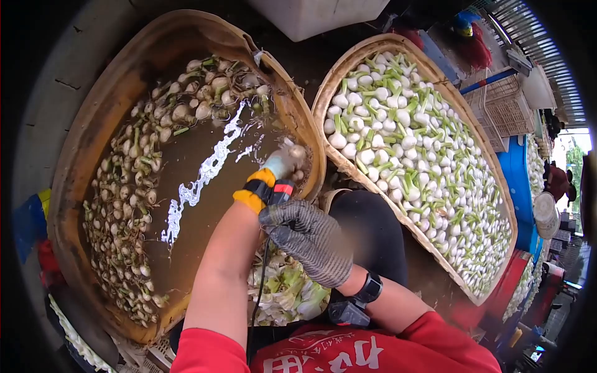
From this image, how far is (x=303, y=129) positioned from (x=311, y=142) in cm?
3.7

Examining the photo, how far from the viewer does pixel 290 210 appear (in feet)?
0.714

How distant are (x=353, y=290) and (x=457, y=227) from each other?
2.181 feet

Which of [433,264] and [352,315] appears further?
[433,264]

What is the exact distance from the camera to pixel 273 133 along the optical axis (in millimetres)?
487

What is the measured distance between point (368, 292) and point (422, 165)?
508 millimetres

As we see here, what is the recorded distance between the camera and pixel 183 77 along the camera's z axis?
17.10 inches

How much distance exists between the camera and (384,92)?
516 mm

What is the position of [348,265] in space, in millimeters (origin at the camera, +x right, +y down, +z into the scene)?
(55, 84, 225)

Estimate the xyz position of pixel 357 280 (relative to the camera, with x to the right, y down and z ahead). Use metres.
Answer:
(0.074, 0.115, 0.241)

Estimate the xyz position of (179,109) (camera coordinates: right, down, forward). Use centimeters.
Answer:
(-37.3, -26.4, 44.1)

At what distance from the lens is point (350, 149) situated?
0.538 meters

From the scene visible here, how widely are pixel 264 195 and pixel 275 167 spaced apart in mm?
72

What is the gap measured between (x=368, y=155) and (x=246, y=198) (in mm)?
387

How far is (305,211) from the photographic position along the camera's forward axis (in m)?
0.220

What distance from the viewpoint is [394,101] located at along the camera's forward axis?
530mm

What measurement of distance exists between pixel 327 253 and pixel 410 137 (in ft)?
1.683

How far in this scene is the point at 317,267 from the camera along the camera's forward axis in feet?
0.667

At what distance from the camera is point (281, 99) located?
0.440 m
